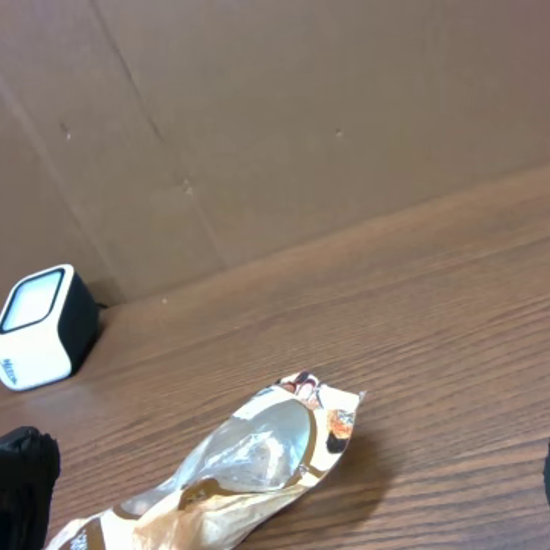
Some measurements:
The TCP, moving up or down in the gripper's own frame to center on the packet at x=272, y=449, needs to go 13.2 cm down.
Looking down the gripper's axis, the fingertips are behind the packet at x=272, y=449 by 13.7 cm.
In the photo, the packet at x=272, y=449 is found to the left of the gripper.
